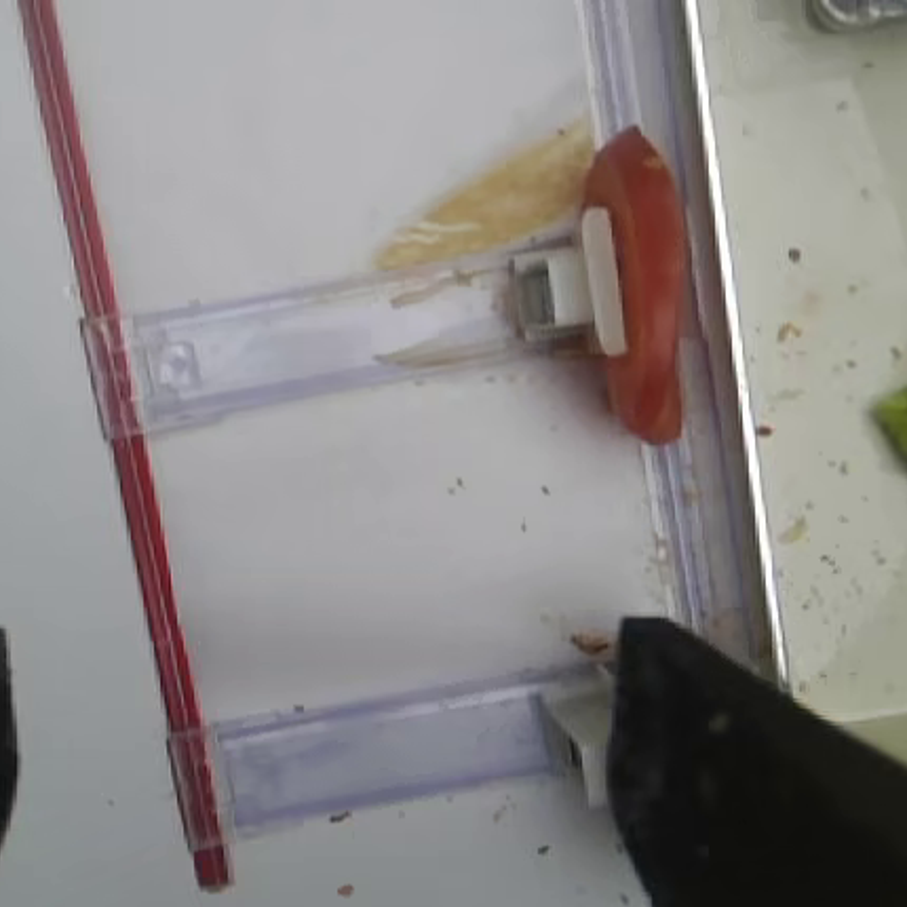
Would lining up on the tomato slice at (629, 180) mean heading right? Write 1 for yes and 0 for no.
1

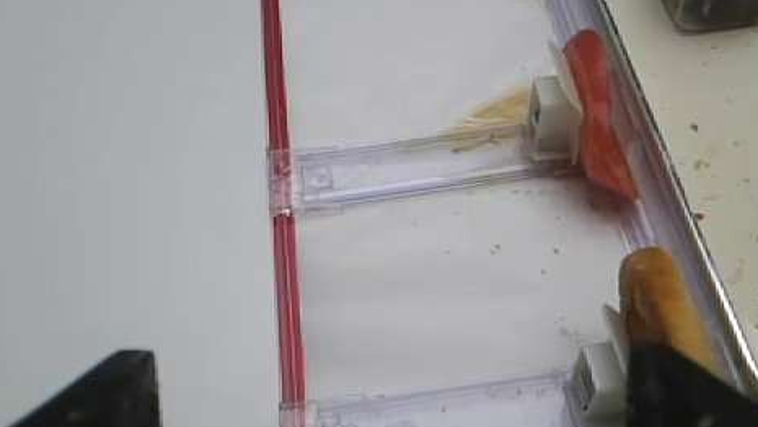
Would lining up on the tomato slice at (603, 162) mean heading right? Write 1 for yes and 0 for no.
1

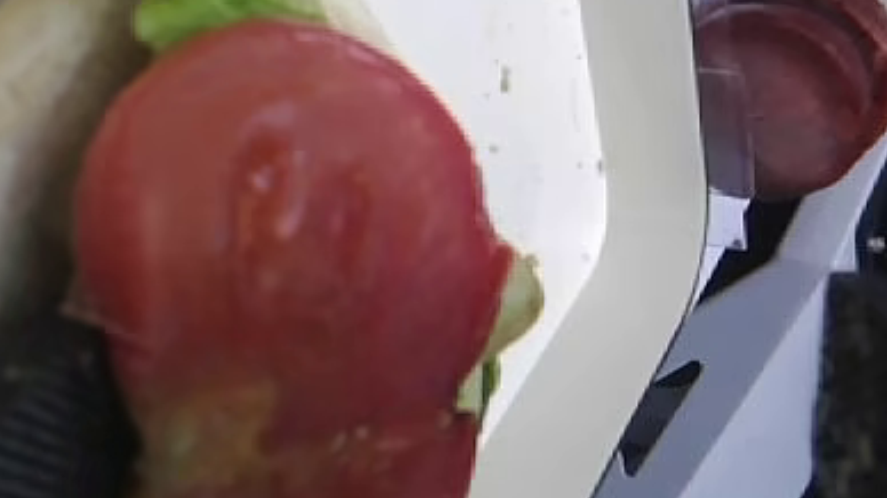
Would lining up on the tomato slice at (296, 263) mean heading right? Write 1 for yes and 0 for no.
0

